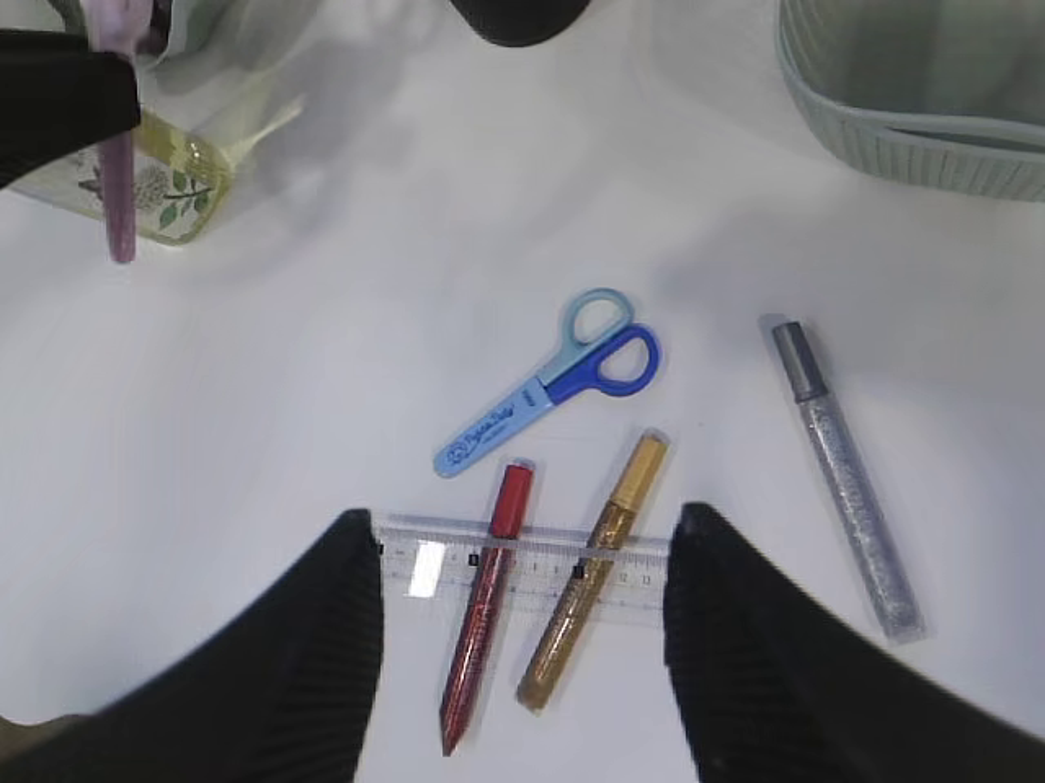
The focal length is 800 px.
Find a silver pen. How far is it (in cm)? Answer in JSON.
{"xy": [846, 480], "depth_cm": 31.6}
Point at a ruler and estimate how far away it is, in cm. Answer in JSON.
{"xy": [430, 553], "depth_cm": 38.1}
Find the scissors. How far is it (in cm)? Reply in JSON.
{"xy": [575, 371], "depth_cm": 37.1}
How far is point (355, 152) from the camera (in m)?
0.447
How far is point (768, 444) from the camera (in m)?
0.339
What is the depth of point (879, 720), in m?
0.067
